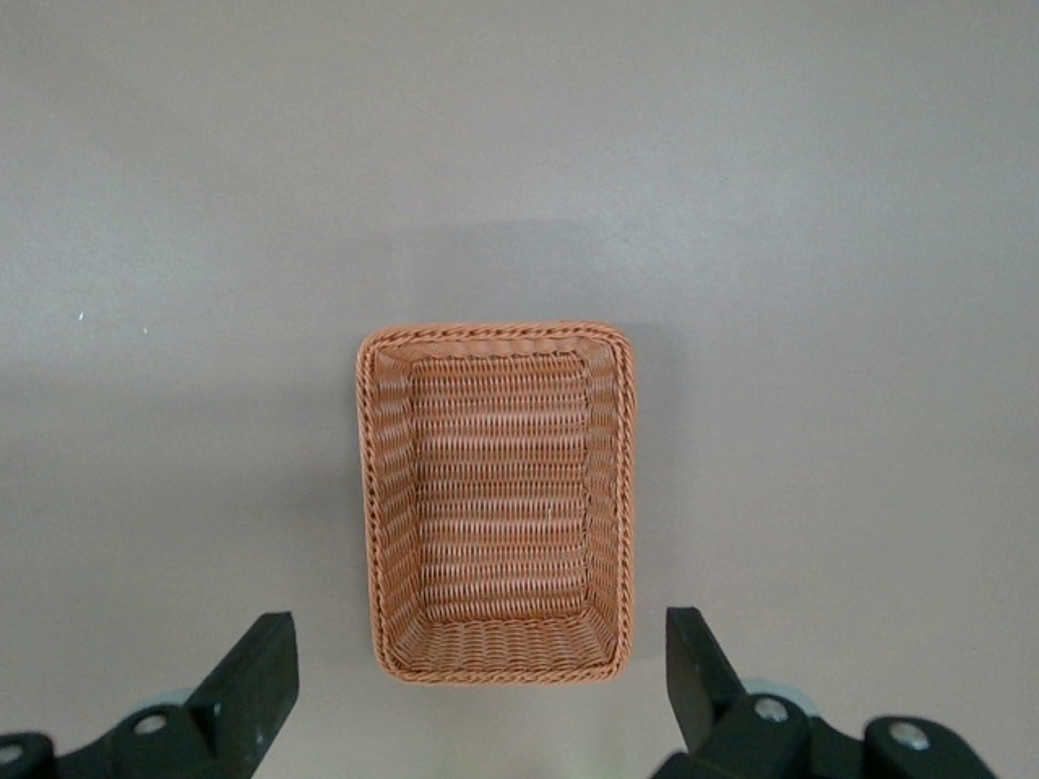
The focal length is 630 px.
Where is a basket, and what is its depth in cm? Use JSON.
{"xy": [499, 426], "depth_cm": 61.9}
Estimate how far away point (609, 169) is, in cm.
58.2
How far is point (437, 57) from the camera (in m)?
0.57
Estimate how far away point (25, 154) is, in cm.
59.8
